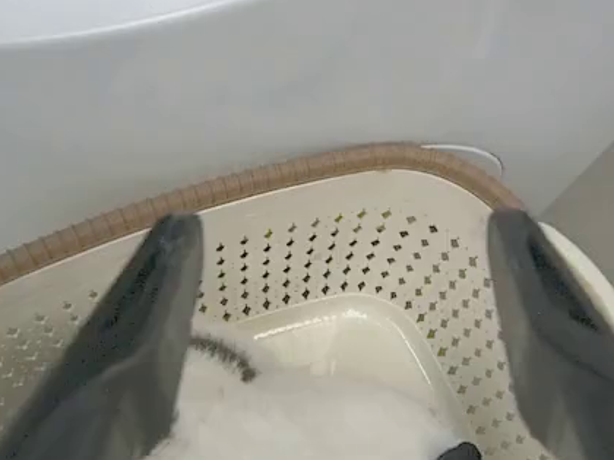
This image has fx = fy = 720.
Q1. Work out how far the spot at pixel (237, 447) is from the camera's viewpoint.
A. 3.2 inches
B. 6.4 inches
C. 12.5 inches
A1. C

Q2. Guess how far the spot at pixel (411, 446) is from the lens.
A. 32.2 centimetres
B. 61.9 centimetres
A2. A

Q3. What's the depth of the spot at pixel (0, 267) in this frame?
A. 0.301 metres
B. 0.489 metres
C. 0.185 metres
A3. A

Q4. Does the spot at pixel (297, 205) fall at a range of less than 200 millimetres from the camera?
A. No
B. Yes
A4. A

